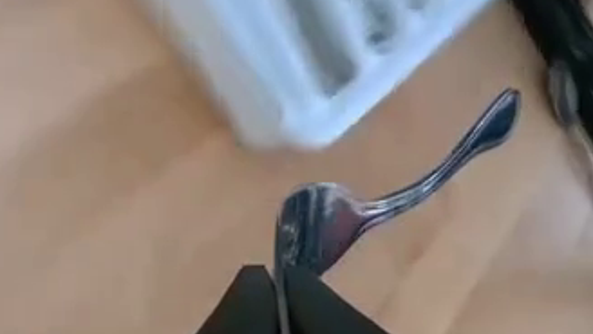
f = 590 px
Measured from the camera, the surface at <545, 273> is 45.8 cm away.
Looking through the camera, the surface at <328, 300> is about 8.9 cm away.
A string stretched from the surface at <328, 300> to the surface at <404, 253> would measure 29.0 cm.
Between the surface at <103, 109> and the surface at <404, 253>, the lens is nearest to the surface at <103, 109>.
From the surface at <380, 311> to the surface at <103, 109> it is 19.4 cm.
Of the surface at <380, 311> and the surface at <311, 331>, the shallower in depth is the surface at <311, 331>.
